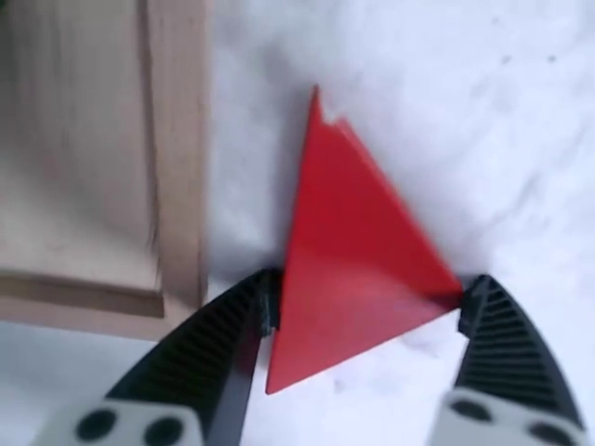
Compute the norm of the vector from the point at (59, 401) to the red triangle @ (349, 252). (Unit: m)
approximately 0.123 metres
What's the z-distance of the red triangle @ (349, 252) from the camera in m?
approximately 0.107 metres
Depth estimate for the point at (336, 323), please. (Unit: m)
approximately 0.119 metres
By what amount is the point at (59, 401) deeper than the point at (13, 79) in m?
approximately 0.062 metres
